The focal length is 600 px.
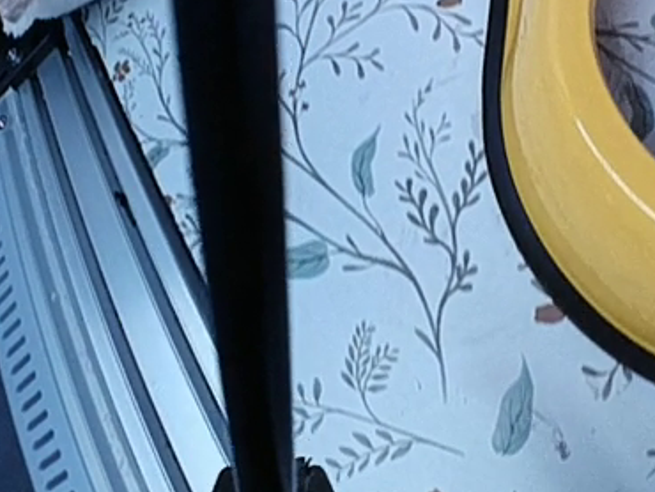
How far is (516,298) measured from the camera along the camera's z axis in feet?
0.63

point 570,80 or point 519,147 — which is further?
point 519,147

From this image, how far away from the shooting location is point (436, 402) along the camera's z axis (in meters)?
0.19

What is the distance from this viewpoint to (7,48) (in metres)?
0.36

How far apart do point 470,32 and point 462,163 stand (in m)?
0.06

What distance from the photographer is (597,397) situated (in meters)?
0.17

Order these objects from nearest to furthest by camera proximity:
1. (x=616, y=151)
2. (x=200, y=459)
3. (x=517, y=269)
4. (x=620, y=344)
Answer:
(x=616, y=151) → (x=620, y=344) → (x=517, y=269) → (x=200, y=459)

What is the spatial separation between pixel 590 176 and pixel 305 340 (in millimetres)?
115

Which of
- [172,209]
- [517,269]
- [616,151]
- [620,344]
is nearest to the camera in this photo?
[616,151]

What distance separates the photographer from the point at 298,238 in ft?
0.76

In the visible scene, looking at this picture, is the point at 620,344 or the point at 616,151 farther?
the point at 620,344

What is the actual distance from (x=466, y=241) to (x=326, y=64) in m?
0.10

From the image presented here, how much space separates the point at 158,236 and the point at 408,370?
129 millimetres

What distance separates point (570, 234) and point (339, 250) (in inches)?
3.35

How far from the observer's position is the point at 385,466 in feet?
0.64

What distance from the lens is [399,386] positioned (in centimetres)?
20.1

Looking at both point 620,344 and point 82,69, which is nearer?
point 620,344

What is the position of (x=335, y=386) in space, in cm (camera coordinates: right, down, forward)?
(0.3, 5.0, 21.0)

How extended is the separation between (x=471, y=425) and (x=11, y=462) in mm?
225

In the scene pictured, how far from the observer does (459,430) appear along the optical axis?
188 mm

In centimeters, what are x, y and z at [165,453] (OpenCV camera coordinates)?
(-6.4, 8.6, 23.0)

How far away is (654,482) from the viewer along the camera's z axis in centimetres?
15.7

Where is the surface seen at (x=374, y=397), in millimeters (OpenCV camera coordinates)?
(16, 52, 203)
